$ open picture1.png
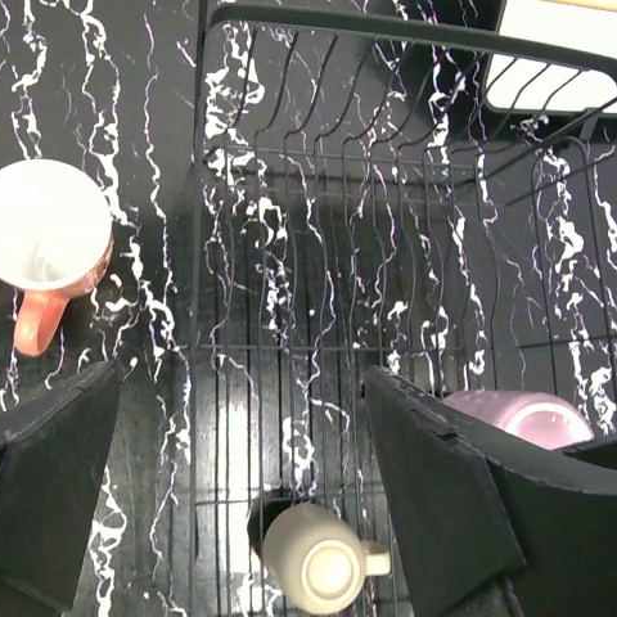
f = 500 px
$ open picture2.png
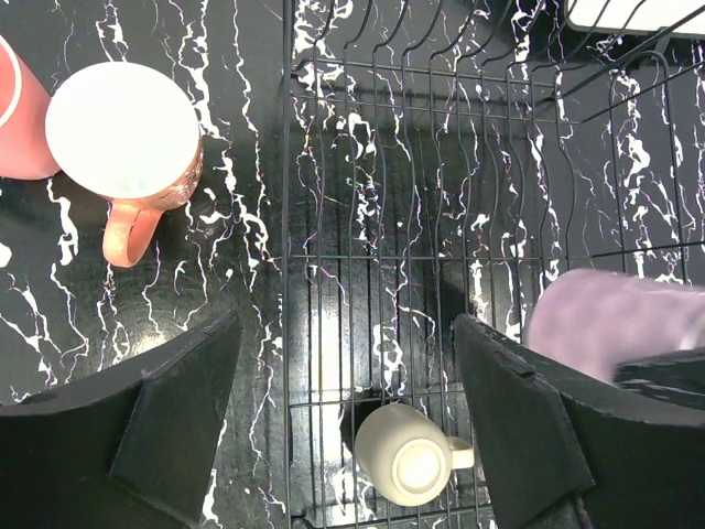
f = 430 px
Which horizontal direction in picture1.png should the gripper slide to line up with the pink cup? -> right
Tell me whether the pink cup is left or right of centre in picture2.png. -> left
